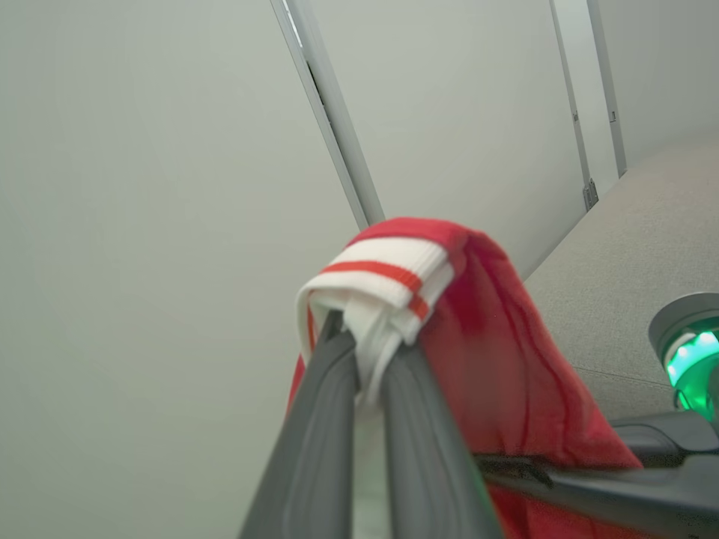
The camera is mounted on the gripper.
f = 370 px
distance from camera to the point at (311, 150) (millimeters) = 648
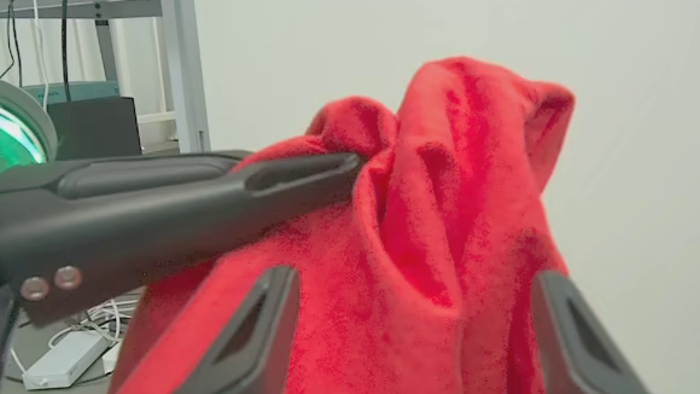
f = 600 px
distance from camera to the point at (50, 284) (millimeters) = 115
